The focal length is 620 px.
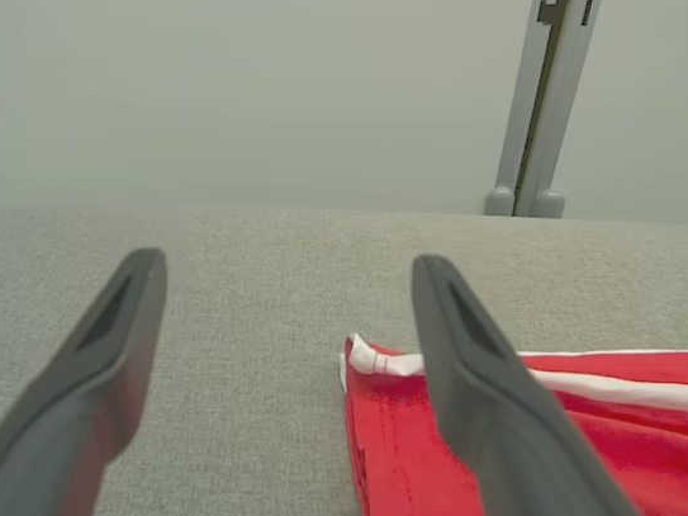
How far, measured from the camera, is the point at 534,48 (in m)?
0.823

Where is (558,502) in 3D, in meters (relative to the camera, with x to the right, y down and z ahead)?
(0.023, 0.026, 0.069)

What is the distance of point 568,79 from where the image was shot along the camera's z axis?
33.17 inches

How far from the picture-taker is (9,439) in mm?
66

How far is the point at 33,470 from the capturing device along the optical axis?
63mm

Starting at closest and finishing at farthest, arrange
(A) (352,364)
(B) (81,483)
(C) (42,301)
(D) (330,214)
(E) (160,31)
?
(B) (81,483) → (A) (352,364) → (C) (42,301) → (D) (330,214) → (E) (160,31)

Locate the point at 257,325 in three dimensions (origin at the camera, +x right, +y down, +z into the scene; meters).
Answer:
(-0.049, 0.039, 0.357)

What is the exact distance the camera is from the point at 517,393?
0.267 ft

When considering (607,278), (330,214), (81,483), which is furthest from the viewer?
(330,214)

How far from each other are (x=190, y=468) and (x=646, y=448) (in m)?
0.193

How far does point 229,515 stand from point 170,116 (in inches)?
26.37

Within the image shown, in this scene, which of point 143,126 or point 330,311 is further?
point 143,126

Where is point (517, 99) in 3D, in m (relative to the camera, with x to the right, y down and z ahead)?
(0.232, -0.213, 0.854)

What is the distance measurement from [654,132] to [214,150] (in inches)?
23.65

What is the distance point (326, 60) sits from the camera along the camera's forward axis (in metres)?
0.804

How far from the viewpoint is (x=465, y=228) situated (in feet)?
1.643

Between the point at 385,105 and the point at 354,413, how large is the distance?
0.619m

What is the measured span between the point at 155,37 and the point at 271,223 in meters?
0.428

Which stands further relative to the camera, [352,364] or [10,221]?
[10,221]

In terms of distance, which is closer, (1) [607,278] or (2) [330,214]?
(1) [607,278]

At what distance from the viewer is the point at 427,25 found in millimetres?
795

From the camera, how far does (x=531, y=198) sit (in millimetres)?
928

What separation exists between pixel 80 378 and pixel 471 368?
0.166 feet
